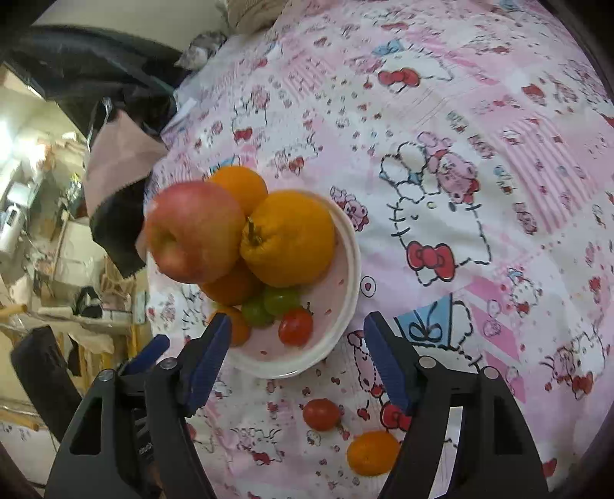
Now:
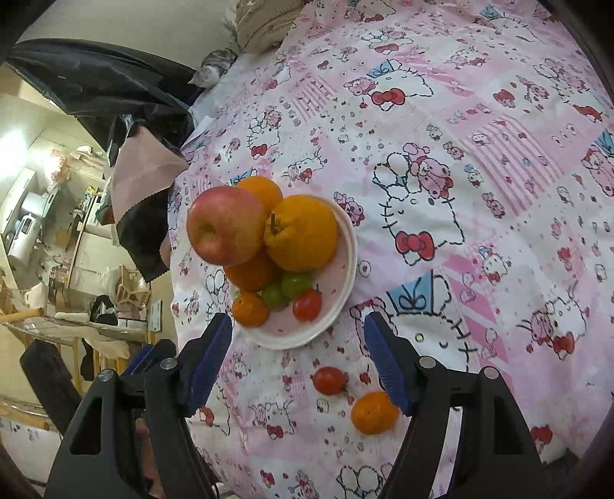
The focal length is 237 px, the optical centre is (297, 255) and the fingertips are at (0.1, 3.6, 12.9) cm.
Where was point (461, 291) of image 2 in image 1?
[485, 322]
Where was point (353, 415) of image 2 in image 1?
[349, 451]
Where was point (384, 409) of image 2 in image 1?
[383, 448]
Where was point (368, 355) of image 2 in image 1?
[368, 390]
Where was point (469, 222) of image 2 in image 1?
[497, 236]
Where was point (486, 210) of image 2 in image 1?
[517, 223]
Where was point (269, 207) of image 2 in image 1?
[249, 206]
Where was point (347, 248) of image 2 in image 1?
[347, 260]
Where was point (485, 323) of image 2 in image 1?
[507, 361]
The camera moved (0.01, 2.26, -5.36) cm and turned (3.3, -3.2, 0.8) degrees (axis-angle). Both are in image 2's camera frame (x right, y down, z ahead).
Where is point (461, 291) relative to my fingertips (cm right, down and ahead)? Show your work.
In image 1: (485, 322)
Lens distortion: too large to triangulate
Estimated depth ≈ 17.1 cm
Right of the camera ≈ 14.5 cm
Down from the camera ≈ 3.2 cm
Offset = (right, down, depth) - fingertips = (14.5, 3.2, 17.1) - (0.1, 3.6, 12.9) = (14.4, -0.4, 4.2) cm
Between the fingers? no
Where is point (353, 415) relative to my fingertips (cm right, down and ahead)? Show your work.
In image 1: (349, 451)
Lens distortion: too large to triangulate
Estimated depth ≈ 17.5 cm
Right of the camera ≈ 5.1 cm
Down from the camera ≈ 14.6 cm
Offset = (right, down, depth) - fingertips = (5.1, 14.6, 17.5) - (0.1, 3.6, 12.9) = (5.0, 11.0, 4.6) cm
Between the fingers? no
